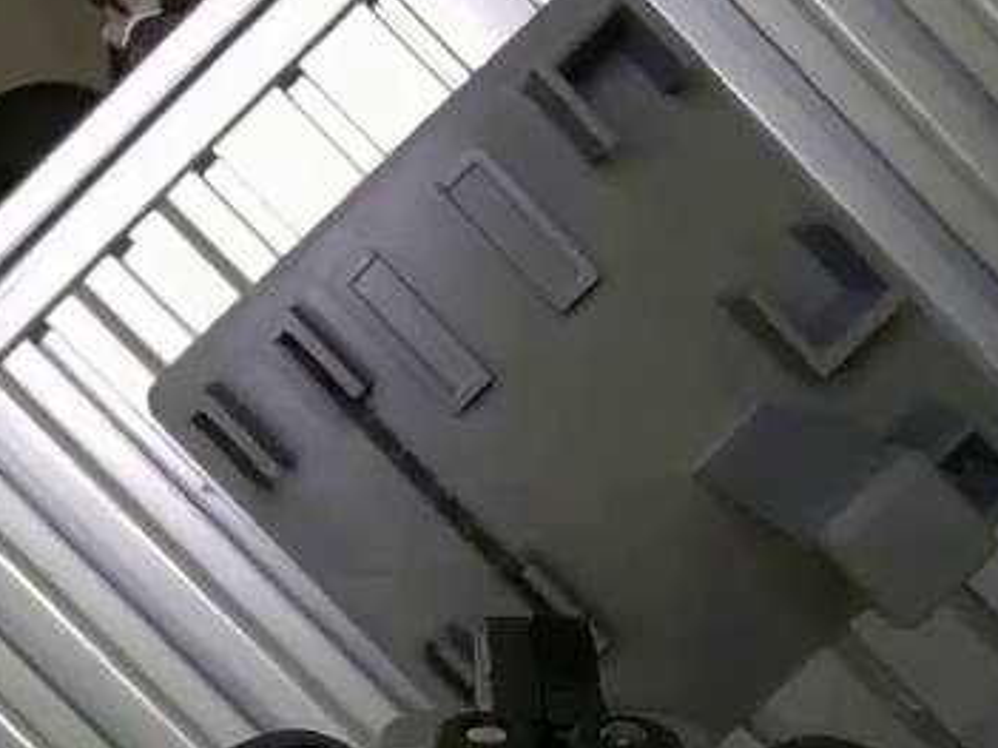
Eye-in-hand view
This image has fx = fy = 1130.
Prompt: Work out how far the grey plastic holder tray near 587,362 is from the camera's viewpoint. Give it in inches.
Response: 14.4 in

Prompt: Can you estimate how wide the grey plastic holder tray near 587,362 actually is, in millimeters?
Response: 198 mm

